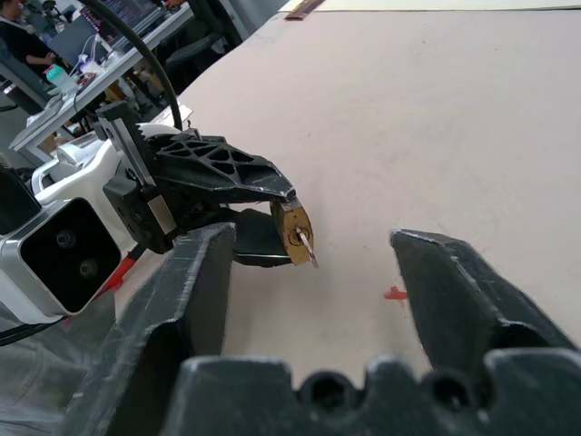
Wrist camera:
Of the spot at pixel (515, 70) and the key @ (309, 248), the one farther from the camera is the spot at pixel (515, 70).
From where the picture was taken, the spot at pixel (211, 173) is about 142 mm away.
From the camera, the spot at pixel (468, 118) is more distant than the padlock @ (290, 232) by 89 mm.
From the viewpoint, the spot at pixel (114, 135) is farther than the spot at pixel (538, 317) by approximately 87 mm.
The distance between the lens and the spot at pixel (124, 141) is 150 mm.
From the lens, the spot at pixel (352, 43) is about 387 mm away.
